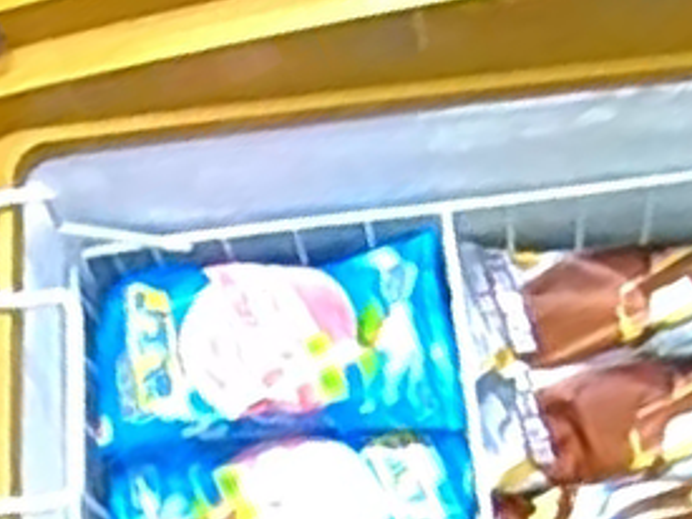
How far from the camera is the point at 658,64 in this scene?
67.5cm

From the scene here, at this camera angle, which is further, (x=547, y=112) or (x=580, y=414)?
(x=580, y=414)

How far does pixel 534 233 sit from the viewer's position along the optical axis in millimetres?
795

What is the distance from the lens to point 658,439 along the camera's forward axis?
30.47 inches

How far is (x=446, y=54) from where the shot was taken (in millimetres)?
664

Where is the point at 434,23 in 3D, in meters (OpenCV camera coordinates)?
(0.037, -0.098, 0.650)

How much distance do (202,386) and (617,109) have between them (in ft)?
0.755

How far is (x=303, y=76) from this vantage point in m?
0.667

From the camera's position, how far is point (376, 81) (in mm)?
674

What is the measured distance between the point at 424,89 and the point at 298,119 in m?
0.057

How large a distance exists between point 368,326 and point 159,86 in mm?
160

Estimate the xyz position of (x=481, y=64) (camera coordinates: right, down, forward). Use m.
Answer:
(0.058, -0.084, 0.670)

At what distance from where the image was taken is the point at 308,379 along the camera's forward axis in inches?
28.98

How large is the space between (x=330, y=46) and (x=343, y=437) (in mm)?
200

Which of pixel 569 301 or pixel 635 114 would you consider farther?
pixel 569 301

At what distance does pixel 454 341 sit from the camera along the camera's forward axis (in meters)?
0.760

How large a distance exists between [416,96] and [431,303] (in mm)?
119

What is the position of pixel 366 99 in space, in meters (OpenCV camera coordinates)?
(0.009, -0.070, 0.683)

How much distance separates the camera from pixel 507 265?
0.798m

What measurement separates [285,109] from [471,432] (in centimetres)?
19.5

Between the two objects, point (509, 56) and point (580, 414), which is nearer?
point (509, 56)
